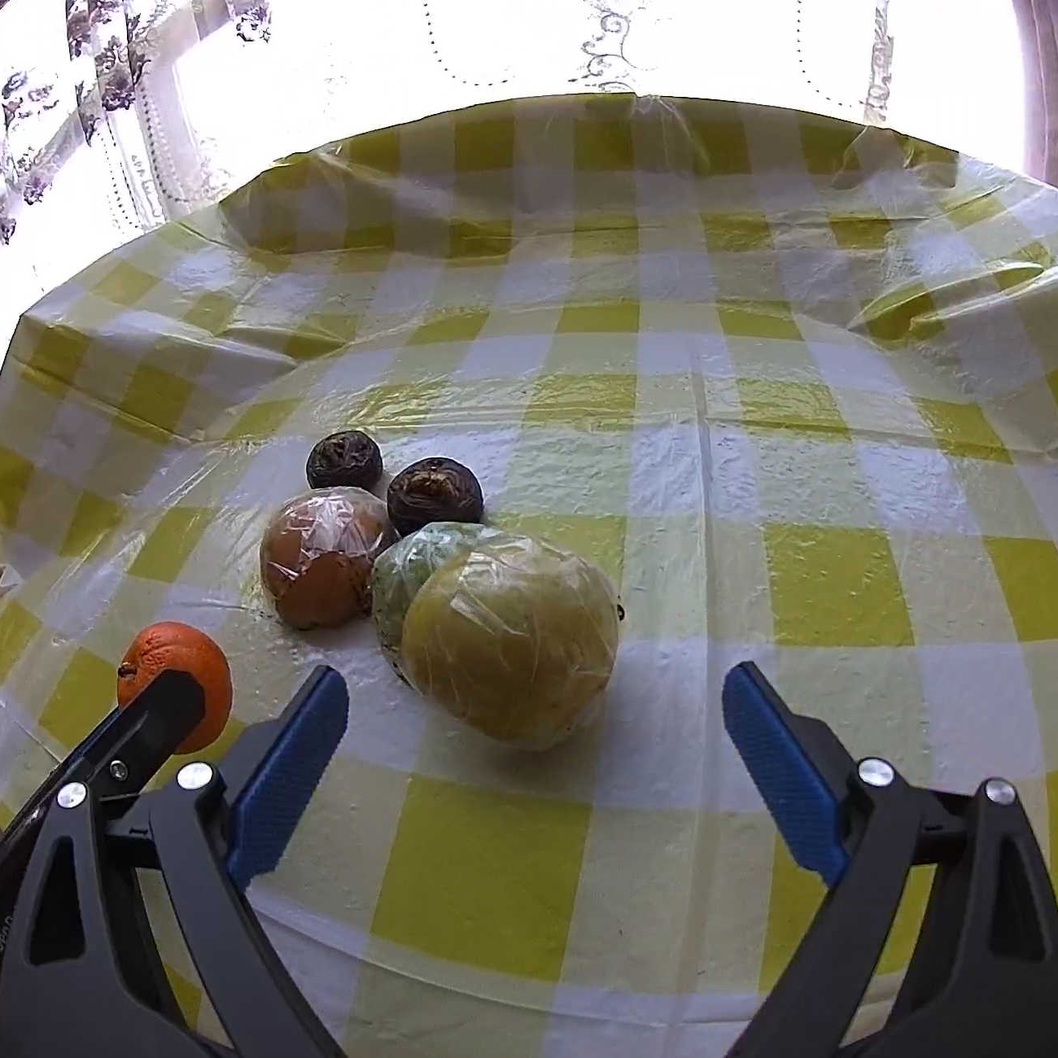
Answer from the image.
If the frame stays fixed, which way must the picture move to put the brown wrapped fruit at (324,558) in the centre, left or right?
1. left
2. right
2
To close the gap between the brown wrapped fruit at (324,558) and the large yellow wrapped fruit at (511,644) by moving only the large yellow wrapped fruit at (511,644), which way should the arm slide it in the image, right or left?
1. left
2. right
1
